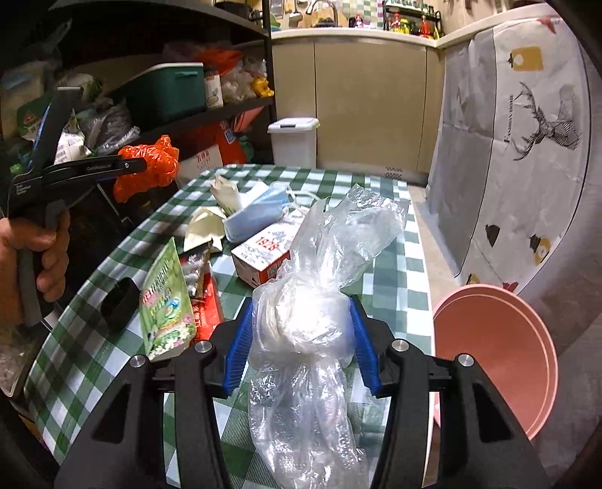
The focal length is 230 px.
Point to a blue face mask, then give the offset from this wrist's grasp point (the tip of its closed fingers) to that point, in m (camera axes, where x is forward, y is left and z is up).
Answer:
(256,216), offset (0.145, 0.055, 0.072)

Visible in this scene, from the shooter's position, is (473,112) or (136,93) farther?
(473,112)

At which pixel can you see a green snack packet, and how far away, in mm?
(166, 297), 198 mm

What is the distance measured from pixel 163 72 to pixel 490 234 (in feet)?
2.993

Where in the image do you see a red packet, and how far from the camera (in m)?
(205, 312), 0.194 m

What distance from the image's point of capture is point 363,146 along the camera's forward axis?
1.107 metres

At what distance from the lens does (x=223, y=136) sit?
775mm

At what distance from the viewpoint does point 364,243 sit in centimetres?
11.4

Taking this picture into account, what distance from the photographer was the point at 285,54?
33.27 inches

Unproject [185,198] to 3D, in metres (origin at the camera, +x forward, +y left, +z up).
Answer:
(0.440, 0.244, 0.101)

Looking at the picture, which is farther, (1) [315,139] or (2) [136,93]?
(1) [315,139]

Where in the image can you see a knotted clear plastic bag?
(312, 324)

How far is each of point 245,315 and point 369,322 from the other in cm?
5.6

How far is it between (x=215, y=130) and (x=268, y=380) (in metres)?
0.863

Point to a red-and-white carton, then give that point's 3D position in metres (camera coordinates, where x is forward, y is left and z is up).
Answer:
(263, 252), at (0.236, 0.038, -0.006)

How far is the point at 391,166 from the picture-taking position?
45.08 inches

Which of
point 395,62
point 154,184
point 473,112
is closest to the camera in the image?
point 154,184

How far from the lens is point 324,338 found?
95 mm

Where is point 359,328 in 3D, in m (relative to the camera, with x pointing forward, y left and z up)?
(0.092, -0.025, -0.035)

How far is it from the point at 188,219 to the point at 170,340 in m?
0.273

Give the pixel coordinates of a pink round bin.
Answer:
[497,361]

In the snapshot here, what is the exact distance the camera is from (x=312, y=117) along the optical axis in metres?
1.052

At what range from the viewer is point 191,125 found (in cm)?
48.9
